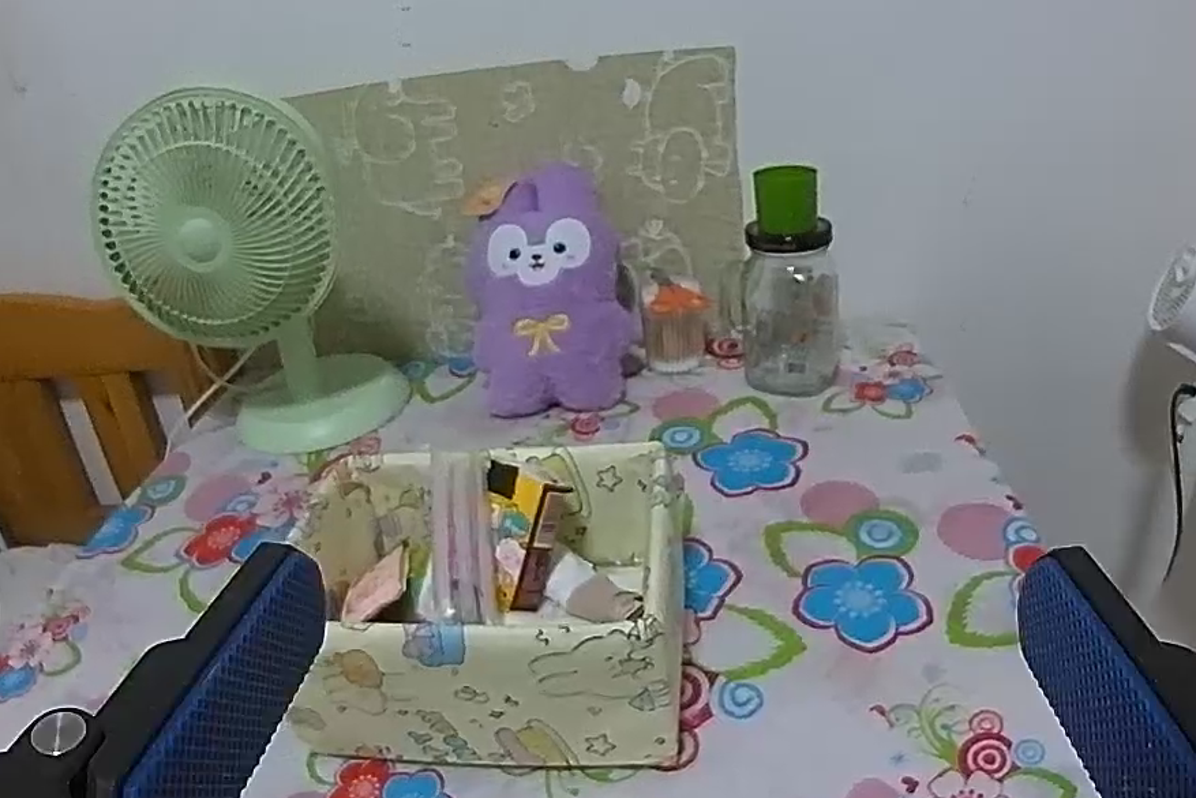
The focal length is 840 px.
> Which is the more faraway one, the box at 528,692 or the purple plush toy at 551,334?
the purple plush toy
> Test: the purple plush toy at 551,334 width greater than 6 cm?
yes
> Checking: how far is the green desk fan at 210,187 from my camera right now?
~55.2 cm
